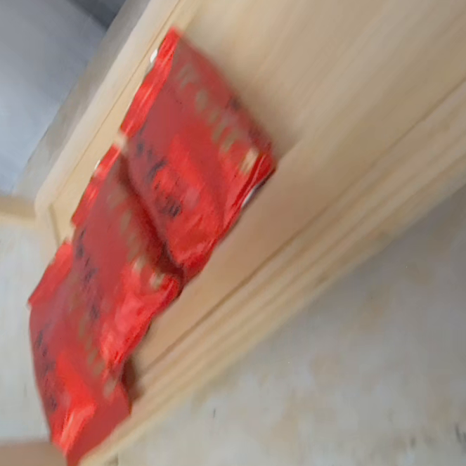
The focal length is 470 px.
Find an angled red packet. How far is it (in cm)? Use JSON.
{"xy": [199, 159], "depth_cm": 17.7}
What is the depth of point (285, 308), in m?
0.167
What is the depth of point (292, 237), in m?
0.166
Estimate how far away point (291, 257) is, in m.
0.166
